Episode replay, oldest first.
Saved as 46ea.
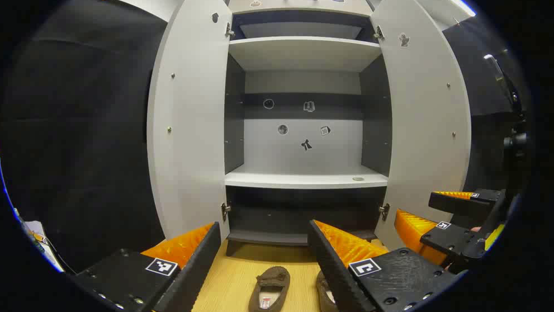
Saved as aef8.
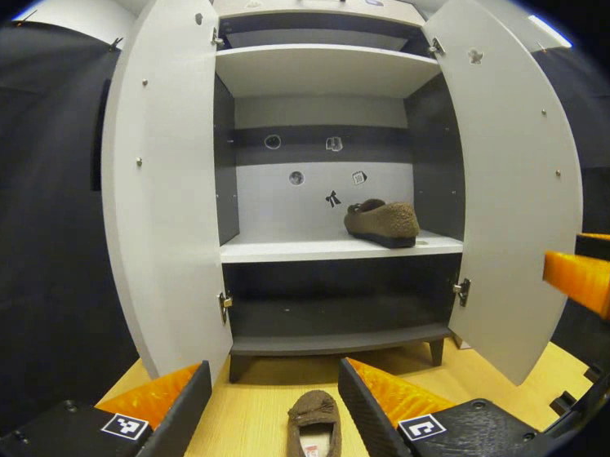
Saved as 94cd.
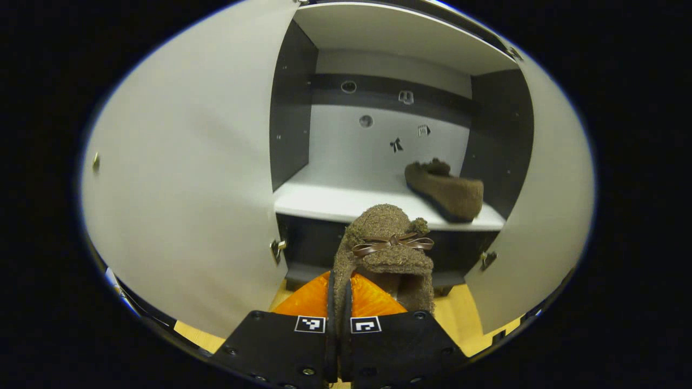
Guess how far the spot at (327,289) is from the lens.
10.3 cm.
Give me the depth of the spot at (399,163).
48.6 cm.
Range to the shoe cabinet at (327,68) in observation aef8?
48.6 cm.
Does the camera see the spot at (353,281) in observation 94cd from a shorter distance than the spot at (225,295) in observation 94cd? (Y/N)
Y.
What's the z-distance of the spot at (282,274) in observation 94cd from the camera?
32.4 cm.
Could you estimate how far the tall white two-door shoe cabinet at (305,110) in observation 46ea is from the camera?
66.2 cm.
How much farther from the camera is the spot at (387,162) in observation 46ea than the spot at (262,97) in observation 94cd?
26.5 cm.
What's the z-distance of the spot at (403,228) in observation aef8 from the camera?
37.8 cm.
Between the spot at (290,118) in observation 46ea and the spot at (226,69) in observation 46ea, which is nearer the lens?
The spot at (226,69) in observation 46ea.
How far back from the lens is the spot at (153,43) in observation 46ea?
61.5 cm.
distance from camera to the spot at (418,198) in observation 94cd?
34.0 cm.
